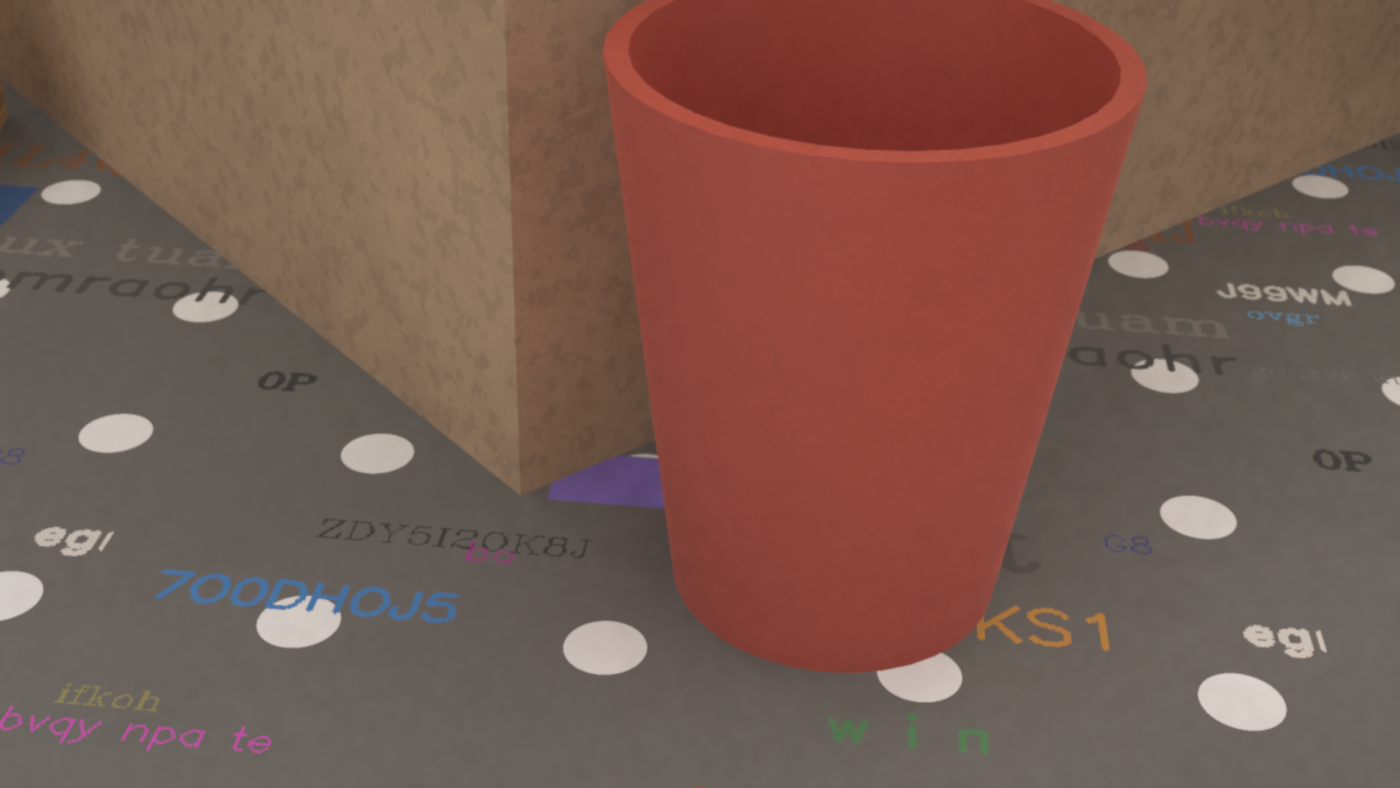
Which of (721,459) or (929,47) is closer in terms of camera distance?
(721,459)

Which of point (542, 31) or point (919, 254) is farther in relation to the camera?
point (542, 31)

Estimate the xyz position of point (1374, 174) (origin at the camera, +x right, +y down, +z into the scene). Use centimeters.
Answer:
(14.5, -4.7, 38.4)

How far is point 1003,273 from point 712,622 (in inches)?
2.74

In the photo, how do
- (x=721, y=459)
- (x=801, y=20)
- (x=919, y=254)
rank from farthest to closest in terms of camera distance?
(x=801, y=20) > (x=721, y=459) > (x=919, y=254)

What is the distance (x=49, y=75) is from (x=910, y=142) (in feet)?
0.713

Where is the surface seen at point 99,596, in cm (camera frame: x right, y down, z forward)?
(-8.4, 2.8, 25.0)

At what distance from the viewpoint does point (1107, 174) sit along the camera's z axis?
0.207 meters

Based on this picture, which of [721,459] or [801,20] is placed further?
[801,20]

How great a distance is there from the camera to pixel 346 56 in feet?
0.894

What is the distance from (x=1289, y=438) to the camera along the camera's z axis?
0.293 metres

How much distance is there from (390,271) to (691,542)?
0.076 metres

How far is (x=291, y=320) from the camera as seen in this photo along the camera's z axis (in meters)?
0.318

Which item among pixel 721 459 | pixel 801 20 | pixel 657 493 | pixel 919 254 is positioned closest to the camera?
pixel 919 254

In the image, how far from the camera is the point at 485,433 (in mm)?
276

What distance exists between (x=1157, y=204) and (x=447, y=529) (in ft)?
0.542

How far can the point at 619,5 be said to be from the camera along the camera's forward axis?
9.65 inches

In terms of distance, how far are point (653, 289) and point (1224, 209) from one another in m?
0.188

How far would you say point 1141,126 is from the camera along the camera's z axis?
0.338 metres

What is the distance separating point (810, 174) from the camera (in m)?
0.193

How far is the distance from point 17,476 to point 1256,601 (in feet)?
0.609

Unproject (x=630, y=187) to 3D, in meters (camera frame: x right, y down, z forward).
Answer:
(-0.008, -0.025, 0.216)

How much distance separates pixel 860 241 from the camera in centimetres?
19.7
